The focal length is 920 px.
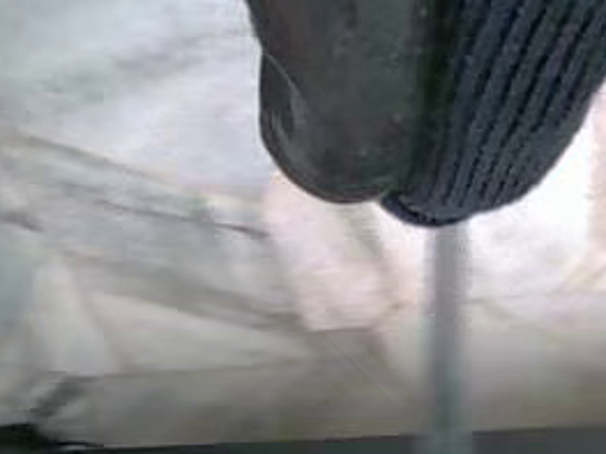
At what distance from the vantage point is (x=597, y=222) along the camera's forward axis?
3.206ft

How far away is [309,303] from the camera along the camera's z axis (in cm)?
110.8

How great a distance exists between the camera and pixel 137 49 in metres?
0.903

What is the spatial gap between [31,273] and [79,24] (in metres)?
0.353

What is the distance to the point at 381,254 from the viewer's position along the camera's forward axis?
104.4 centimetres

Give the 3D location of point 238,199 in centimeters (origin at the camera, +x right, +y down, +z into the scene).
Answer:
(-6.9, -3.1, 101.1)

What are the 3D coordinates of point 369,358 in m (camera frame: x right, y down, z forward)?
(0.085, 0.165, 1.163)

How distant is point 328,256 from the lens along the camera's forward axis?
3.462ft

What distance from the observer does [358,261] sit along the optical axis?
3.455 ft

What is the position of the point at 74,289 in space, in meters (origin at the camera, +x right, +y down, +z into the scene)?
(-0.271, 0.074, 1.134)

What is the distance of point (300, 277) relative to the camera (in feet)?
3.542

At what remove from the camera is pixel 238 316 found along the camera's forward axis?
113.6 cm

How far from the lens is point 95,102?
0.949 metres
